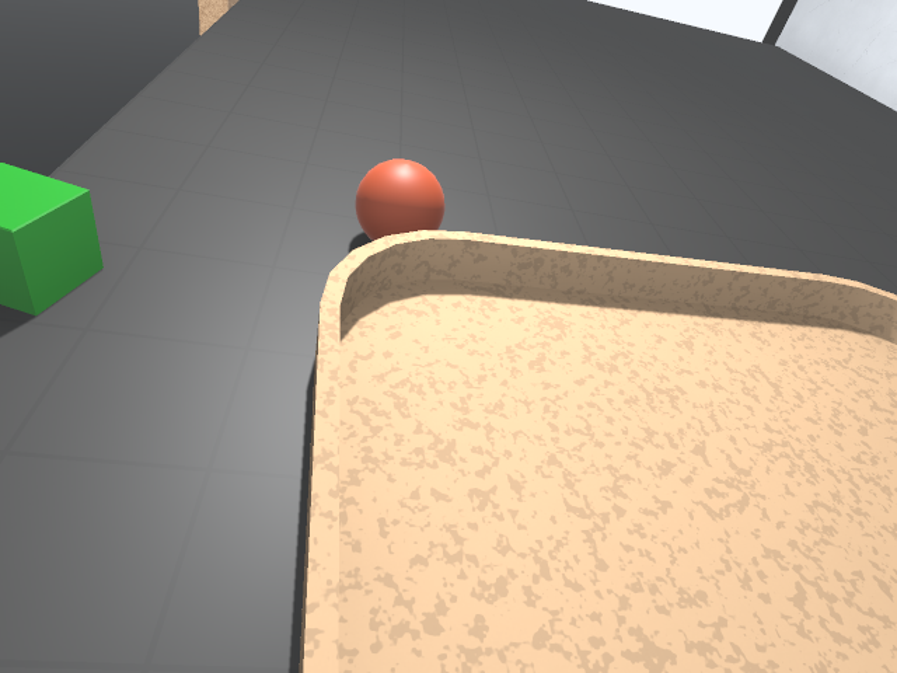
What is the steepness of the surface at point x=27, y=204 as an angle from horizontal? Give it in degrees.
approx. 0°
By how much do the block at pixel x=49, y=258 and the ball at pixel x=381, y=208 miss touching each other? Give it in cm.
approx. 9.9 cm
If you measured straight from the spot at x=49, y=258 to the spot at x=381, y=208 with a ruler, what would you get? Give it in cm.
approx. 11.8 cm
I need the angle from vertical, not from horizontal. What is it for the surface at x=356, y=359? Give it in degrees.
approx. 90°
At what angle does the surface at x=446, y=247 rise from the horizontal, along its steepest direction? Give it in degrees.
approx. 90°
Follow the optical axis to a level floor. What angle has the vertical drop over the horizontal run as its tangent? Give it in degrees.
approx. 38°
